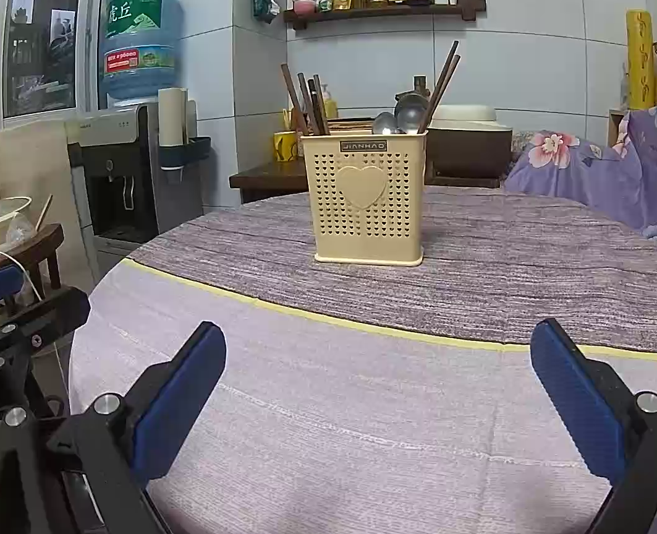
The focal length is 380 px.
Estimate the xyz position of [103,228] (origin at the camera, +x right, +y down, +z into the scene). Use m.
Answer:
(-0.776, -0.104, 1.137)

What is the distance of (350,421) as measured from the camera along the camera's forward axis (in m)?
0.23

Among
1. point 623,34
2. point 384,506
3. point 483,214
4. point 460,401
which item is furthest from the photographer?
point 623,34

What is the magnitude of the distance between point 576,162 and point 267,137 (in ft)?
3.41

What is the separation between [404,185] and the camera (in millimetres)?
406

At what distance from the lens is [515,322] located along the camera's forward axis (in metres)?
0.31

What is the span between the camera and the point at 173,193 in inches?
43.98

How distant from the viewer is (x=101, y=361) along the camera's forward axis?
296 millimetres

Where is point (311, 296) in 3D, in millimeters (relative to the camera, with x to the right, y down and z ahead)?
(-18, 30, 397)

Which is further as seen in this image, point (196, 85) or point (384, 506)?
point (196, 85)

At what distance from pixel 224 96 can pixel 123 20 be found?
16.94 inches

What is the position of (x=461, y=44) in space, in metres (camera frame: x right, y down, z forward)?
(0.470, -0.801, 1.149)

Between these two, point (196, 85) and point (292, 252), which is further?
point (196, 85)

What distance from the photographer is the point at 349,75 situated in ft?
4.36

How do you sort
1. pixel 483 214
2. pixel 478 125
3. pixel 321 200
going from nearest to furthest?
pixel 321 200, pixel 483 214, pixel 478 125

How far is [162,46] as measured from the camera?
0.96 m

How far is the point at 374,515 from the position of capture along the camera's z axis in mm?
164

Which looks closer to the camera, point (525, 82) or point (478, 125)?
point (478, 125)

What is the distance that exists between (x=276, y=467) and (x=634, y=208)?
3.452ft

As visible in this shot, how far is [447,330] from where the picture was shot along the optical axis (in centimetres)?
31.8

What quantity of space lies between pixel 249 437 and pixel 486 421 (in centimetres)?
14.9

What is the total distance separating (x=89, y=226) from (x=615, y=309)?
1.40 meters

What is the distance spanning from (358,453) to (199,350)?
149mm
